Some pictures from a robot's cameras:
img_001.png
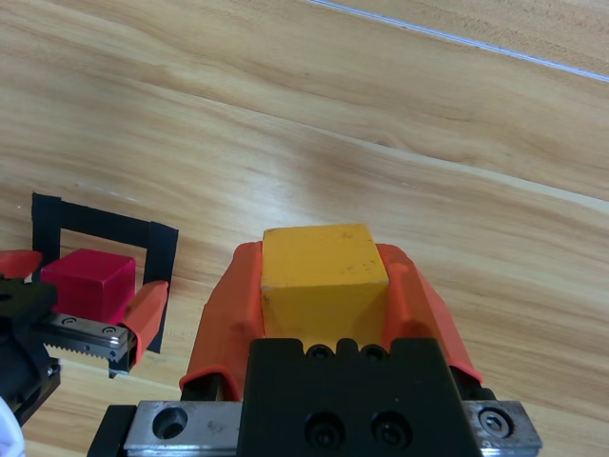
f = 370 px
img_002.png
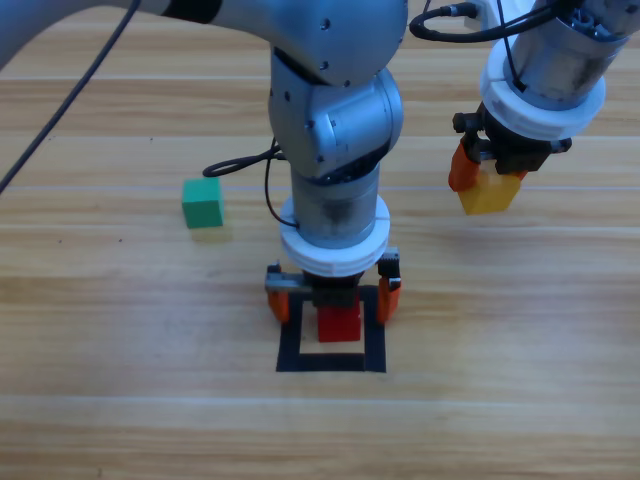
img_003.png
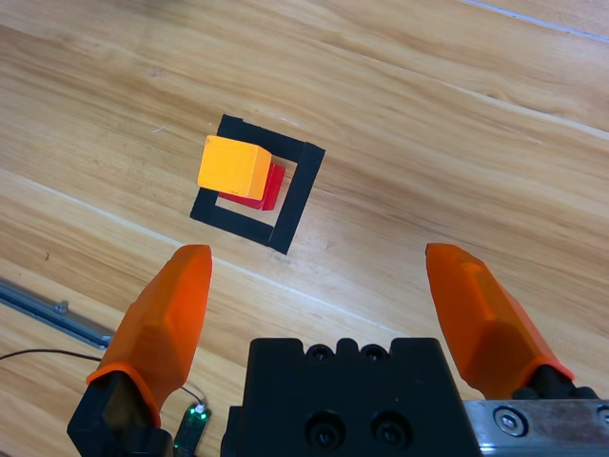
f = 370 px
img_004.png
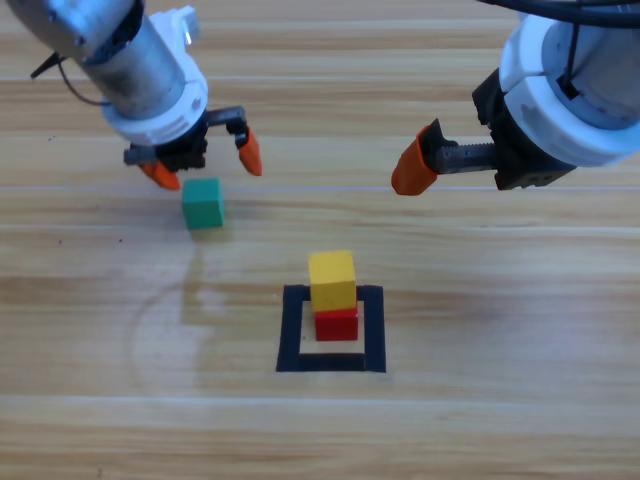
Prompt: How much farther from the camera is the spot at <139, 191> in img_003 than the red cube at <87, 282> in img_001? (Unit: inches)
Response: 5.7

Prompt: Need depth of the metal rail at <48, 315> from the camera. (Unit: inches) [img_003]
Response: 14.9

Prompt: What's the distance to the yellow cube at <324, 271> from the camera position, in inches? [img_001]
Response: 4.6

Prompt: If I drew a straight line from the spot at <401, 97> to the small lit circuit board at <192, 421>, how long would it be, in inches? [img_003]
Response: 14.3

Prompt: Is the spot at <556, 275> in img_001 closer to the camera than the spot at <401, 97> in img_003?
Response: yes

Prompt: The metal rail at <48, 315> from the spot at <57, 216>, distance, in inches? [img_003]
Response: 4.0

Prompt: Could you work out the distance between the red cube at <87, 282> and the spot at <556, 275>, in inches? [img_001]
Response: 11.9

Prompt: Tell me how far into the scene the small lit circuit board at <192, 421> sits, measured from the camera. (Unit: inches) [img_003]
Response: 14.4

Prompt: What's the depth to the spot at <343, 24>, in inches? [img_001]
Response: 8.3

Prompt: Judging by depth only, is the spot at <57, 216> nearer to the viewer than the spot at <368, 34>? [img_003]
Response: no

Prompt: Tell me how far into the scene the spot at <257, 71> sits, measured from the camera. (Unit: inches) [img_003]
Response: 13.4

